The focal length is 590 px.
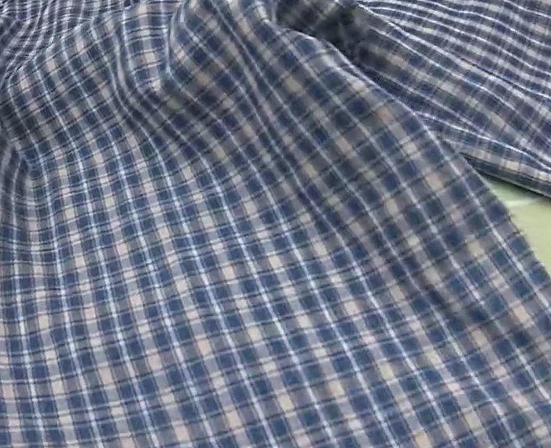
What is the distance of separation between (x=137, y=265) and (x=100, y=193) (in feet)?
0.13

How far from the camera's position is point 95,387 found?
18.6 centimetres

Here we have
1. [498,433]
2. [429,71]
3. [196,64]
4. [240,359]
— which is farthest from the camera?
[429,71]

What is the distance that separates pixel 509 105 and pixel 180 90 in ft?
0.45

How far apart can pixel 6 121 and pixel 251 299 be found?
0.14 meters

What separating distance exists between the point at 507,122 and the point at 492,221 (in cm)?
7.4

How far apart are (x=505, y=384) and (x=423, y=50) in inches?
6.00

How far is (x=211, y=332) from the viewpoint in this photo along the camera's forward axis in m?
0.20

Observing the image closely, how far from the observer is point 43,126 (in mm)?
251

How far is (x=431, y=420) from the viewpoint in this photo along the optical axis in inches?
6.76

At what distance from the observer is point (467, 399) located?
173 millimetres

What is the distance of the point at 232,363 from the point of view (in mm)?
187

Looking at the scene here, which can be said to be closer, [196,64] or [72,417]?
[72,417]

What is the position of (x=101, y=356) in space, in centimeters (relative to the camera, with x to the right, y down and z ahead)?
(-6.1, 4.4, 19.3)

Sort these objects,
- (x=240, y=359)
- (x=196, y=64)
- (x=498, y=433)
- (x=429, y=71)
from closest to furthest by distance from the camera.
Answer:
(x=498, y=433), (x=240, y=359), (x=196, y=64), (x=429, y=71)

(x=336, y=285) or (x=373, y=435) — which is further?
(x=336, y=285)

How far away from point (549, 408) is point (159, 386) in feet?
0.42

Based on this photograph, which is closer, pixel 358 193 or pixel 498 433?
pixel 498 433

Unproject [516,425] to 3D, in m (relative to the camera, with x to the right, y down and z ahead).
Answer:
(0.076, 0.062, 0.164)

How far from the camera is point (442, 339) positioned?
18.6 cm

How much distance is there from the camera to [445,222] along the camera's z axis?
187 mm

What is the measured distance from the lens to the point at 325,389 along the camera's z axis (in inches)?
7.09

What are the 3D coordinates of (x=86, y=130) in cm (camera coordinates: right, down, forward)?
(-8.4, -4.3, 25.1)
